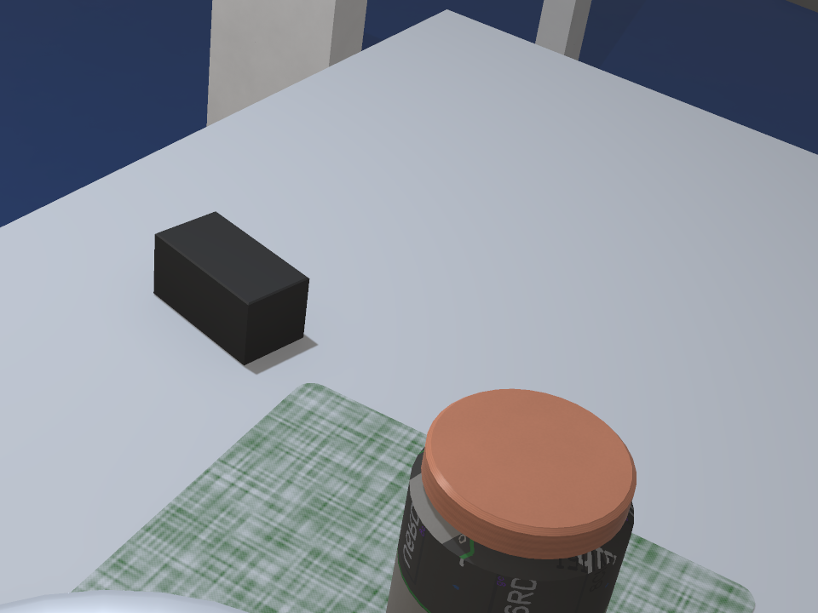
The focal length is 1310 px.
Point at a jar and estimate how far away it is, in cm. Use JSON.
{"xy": [515, 509], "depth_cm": 43.9}
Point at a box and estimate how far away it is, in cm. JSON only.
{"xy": [230, 287], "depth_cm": 64.4}
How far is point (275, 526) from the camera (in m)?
0.571
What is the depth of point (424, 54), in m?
0.982
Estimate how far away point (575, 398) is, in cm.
67.2
